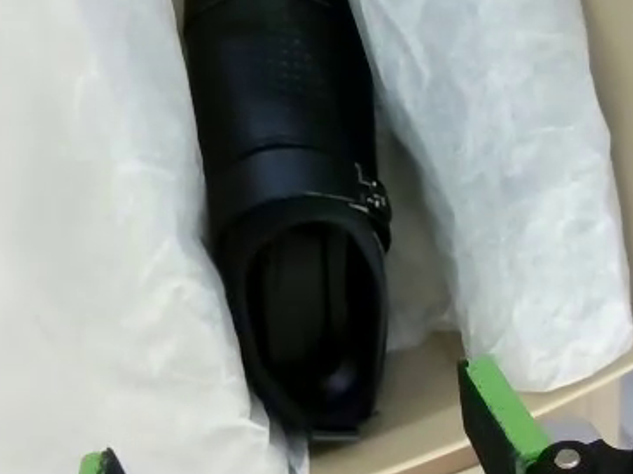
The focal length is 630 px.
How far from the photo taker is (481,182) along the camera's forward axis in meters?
0.27

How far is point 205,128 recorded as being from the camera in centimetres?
25.2

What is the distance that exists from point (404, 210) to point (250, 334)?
12.7 centimetres

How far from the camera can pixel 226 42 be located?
0.822ft

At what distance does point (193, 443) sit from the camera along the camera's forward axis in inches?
10.23

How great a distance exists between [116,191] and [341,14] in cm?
12.5

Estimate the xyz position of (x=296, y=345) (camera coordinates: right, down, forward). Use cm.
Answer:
(-0.8, 4.6, 27.0)

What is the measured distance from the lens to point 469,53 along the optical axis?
24.5 cm

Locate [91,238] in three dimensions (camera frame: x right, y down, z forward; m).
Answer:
(-0.087, 0.001, 0.237)

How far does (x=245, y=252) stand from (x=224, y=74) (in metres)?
0.07

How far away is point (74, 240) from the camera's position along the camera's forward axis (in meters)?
0.24

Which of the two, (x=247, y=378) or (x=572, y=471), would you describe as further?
(x=247, y=378)

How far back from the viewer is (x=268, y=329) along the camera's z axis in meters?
0.26

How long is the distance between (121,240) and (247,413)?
0.09 metres

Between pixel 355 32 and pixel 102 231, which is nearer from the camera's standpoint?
pixel 102 231

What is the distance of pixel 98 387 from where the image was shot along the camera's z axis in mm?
261

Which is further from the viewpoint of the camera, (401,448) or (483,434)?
(401,448)
